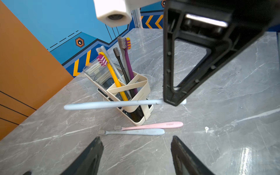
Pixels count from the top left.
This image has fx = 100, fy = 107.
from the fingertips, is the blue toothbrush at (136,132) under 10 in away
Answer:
Yes.
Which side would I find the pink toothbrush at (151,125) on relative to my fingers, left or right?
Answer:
That's right.
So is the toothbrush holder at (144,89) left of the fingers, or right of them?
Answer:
I'm going with right.
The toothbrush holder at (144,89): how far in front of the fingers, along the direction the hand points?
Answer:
Still 12.7 cm.
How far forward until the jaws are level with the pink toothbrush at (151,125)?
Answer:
About 12.7 cm, forward only.
